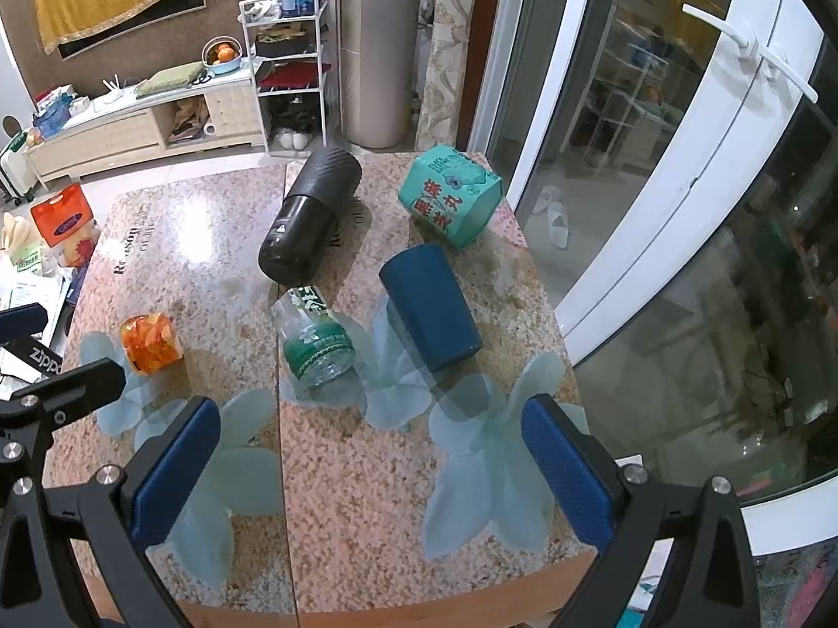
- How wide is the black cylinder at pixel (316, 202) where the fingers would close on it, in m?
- It's about 0.067 meters across.
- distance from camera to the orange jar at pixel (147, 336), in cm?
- Its depth is about 31.4 centimeters.
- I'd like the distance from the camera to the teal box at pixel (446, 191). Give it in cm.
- Maybe 38.3 centimeters.
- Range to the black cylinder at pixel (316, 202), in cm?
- About 39.0 centimeters from the camera.
